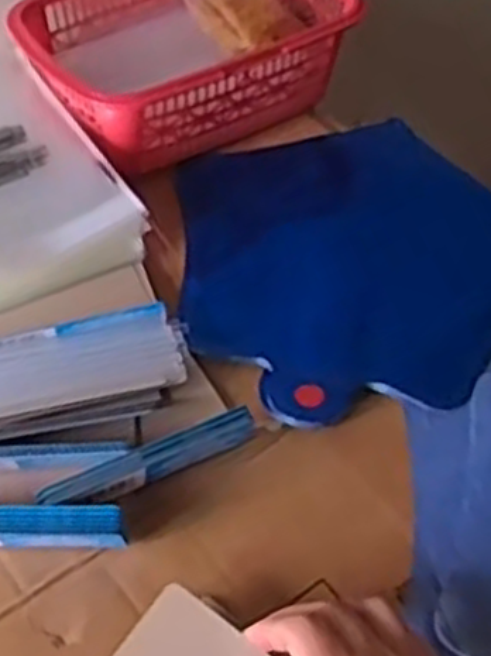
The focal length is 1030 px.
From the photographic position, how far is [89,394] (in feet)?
1.758

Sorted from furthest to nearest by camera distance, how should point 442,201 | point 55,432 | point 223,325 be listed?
point 442,201, point 223,325, point 55,432

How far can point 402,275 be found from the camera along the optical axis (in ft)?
2.071

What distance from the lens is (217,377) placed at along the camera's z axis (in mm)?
567

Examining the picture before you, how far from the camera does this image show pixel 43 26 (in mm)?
698

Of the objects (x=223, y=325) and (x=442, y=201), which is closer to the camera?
(x=223, y=325)

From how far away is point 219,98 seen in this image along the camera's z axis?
0.667 m

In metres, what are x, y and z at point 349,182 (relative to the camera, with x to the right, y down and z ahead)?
(0.070, -0.098, 0.701)

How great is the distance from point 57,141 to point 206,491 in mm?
259

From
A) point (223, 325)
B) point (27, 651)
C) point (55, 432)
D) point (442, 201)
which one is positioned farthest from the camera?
point (442, 201)

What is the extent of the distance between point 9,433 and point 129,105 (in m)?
0.231

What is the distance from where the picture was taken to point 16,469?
1.670 feet

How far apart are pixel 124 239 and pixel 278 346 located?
0.113 meters

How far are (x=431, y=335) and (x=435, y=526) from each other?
0.430 ft

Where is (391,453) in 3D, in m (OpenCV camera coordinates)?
(0.077, 0.067, 0.543)

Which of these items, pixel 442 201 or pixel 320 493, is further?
pixel 442 201

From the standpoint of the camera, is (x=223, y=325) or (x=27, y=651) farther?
(x=223, y=325)

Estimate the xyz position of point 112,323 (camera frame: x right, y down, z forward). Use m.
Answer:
(-0.072, -0.002, 0.552)

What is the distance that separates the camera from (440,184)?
68.6cm

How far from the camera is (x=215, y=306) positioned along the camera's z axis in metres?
0.603

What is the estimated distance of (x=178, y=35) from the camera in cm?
78.4

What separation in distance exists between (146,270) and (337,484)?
189mm

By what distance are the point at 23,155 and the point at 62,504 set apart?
255 mm
